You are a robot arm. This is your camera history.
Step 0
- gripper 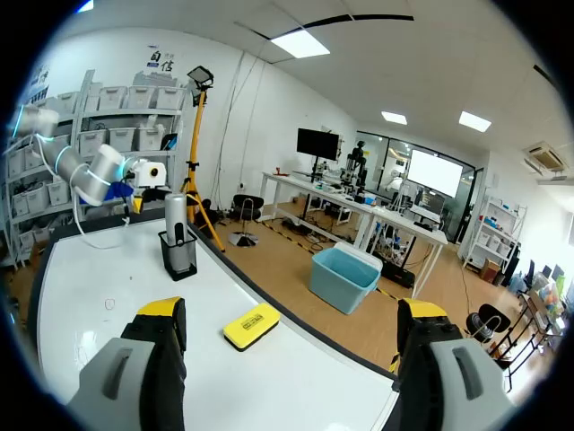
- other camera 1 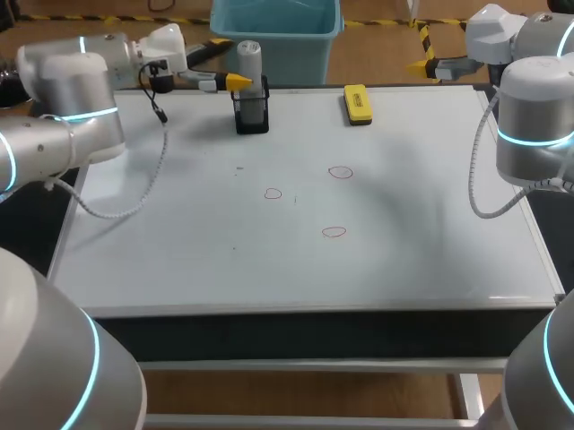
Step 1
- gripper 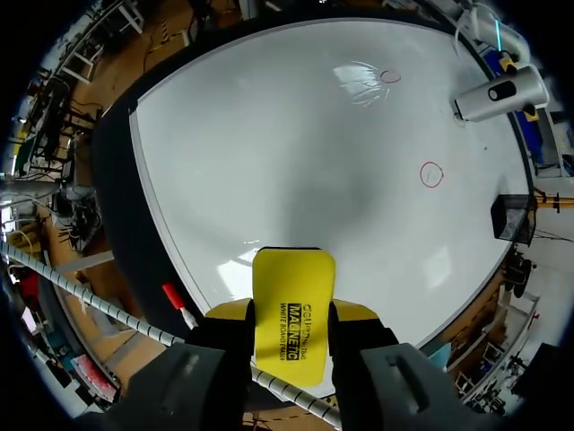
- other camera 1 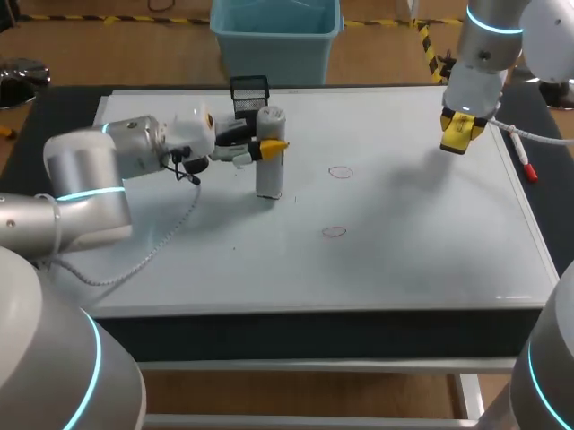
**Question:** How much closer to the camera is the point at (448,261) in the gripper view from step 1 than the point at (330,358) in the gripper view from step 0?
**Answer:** 6.2 centimeters

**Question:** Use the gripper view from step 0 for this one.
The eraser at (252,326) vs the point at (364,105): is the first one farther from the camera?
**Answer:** No

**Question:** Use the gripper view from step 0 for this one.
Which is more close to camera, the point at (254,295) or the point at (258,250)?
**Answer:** The point at (254,295)

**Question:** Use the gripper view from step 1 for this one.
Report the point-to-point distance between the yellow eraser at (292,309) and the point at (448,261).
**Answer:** Approx. 26.4 centimeters

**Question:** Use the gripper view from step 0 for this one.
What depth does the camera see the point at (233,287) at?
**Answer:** Approx. 40.6 centimeters

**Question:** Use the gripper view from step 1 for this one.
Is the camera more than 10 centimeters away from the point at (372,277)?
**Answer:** Yes

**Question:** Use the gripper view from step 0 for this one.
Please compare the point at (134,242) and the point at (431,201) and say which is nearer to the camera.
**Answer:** The point at (134,242)

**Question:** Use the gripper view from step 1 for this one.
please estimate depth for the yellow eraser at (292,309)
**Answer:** Approx. 9.8 centimeters

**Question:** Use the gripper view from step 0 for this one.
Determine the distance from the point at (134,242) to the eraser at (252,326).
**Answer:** Approx. 46.8 centimeters

